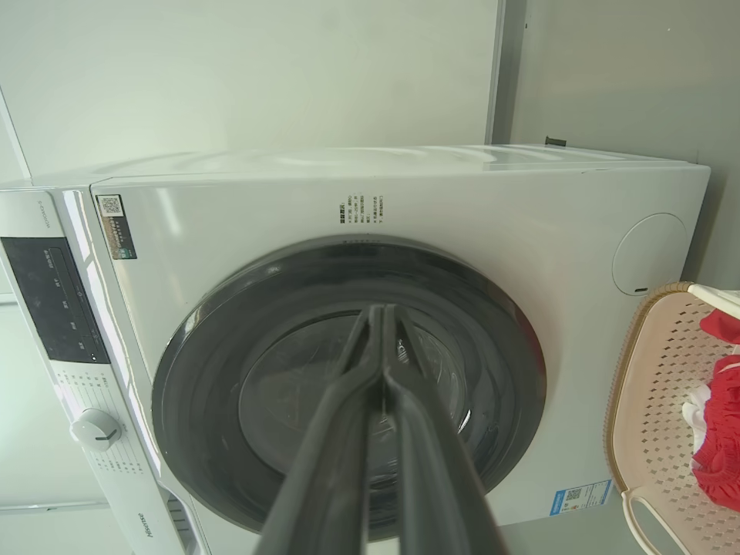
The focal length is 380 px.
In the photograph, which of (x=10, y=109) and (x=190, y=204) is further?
(x=10, y=109)

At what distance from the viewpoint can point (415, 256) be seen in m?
0.415

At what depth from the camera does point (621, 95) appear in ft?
2.045

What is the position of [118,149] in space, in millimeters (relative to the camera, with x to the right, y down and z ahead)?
(-608, -308, 983)

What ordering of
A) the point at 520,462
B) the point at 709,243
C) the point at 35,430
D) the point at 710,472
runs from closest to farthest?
the point at 710,472
the point at 709,243
the point at 520,462
the point at 35,430

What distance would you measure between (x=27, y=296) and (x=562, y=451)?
30.36 inches

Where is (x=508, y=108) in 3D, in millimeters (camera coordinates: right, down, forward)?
(378, -461, 1045)

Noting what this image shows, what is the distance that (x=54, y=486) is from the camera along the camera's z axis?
4.106 feet

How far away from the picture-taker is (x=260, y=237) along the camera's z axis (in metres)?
0.421

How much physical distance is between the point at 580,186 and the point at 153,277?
0.482 metres

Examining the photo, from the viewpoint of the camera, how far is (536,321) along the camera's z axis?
0.478 metres

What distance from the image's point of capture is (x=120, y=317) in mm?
448

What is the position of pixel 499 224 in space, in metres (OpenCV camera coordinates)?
(0.149, -0.061, 0.434)

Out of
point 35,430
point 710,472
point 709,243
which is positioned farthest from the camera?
point 35,430

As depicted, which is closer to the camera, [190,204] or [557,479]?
[190,204]

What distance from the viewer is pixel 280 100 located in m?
0.965

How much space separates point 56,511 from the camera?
1.278 meters

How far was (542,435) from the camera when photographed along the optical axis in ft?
1.810

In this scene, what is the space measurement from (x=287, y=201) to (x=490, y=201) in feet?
0.722

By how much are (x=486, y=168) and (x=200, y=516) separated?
637 mm

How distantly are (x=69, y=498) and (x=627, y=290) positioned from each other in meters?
1.741

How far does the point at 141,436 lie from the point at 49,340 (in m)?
0.168
